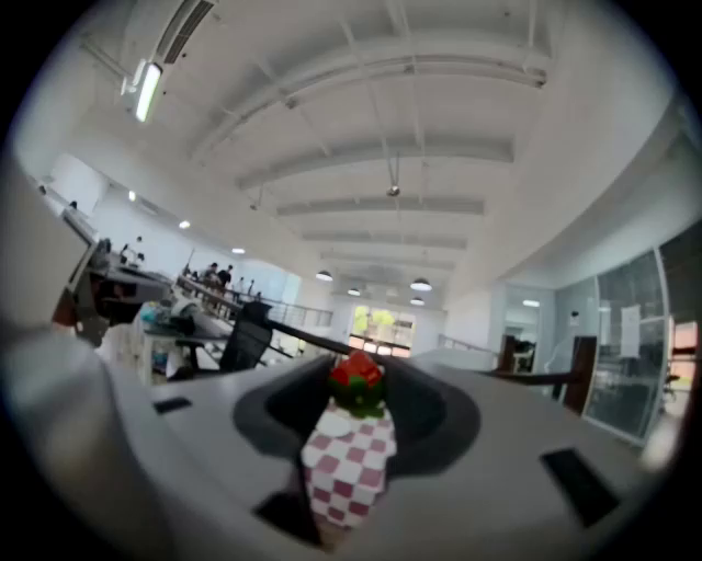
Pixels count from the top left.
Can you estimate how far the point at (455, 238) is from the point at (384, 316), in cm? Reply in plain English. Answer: Straight-line distance, the point at (384, 316) to the point at (455, 238): 425.6cm.
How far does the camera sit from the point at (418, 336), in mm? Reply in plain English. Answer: Relative to the camera, the point at (418, 336) sits at a depth of 6610mm.
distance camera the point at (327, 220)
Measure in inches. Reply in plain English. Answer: From the viewpoint of this photo, the point at (327, 220) is 198.9in away.
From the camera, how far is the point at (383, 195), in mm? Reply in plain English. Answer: The z-distance from the camera to the point at (383, 195) is 3523mm.
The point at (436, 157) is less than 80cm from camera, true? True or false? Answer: false
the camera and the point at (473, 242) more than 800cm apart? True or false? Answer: false
